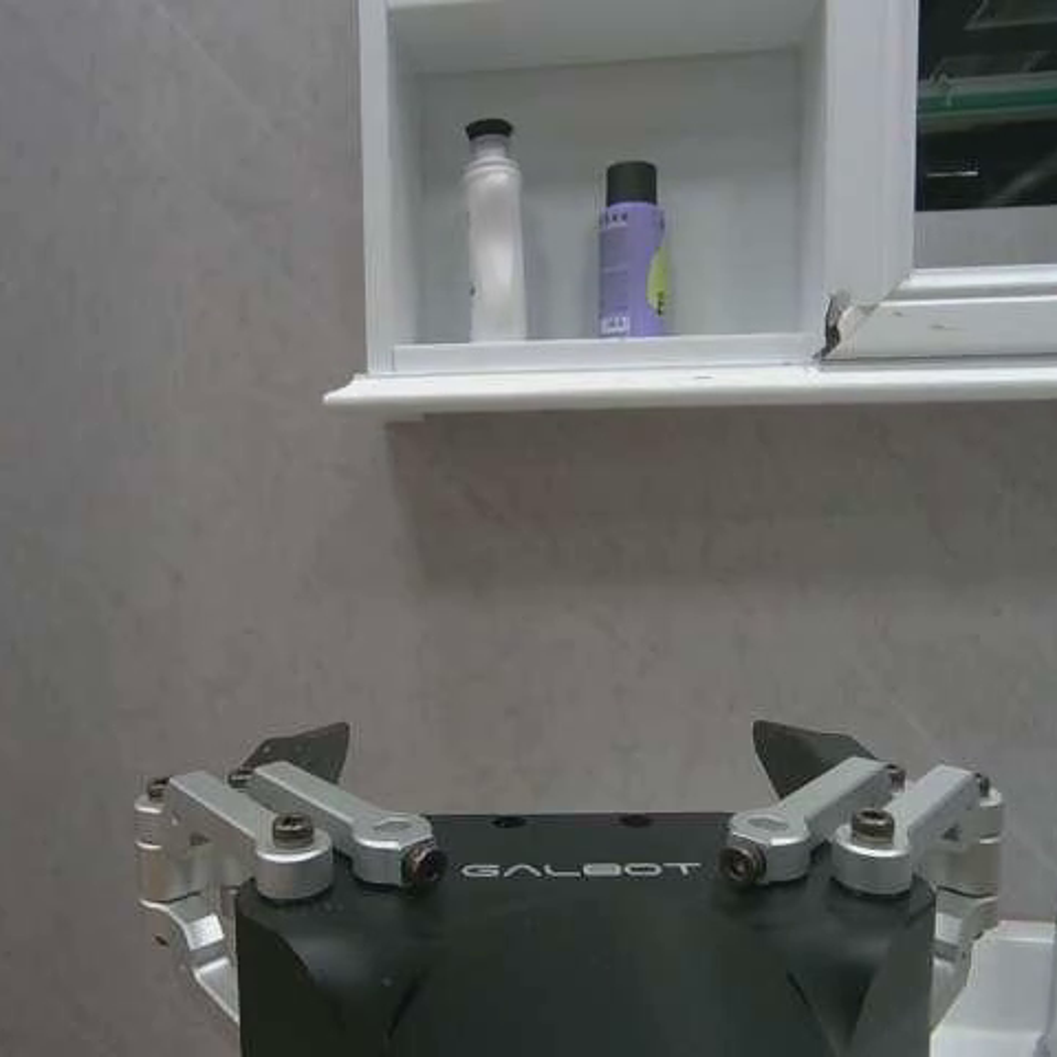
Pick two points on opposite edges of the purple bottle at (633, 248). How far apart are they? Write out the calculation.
Actual size ≈ 4.2 cm
Edges: (600, 248), (663, 248)
Apparent size = 663 − 600 = 63 px
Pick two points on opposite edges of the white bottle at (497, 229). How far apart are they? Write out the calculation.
Actual size ≈ 3.5 cm
Edges: (467, 231), (520, 229)
Apparent size = √((520 − 467)² + (231 − 229)²) = 53 px
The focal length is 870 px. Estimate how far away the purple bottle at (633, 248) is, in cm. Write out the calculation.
Distance from the camera = focal length × actual size ÷ apparent size = 870 × 4.2 ÷ 63 = 58.0 cm
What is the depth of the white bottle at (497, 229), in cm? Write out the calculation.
Distance from the camera = focal length × actual size ÷ apparent size = 870 × 3.5 ÷ 53 = 57.5 cm
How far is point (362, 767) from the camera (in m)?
0.69
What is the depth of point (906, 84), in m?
0.48
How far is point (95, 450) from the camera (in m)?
0.70
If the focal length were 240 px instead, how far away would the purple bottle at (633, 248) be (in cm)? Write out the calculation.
Distance from the camera = focal length × actual size ÷ apparent size = 240 × 4.2 ÷ 63 = 16.0 cm
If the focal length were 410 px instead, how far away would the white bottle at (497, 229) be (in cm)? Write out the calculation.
Distance from the camera = focal length × actual size ÷ apparent size = 410 × 3.5 ÷ 53 = 27.1 cm
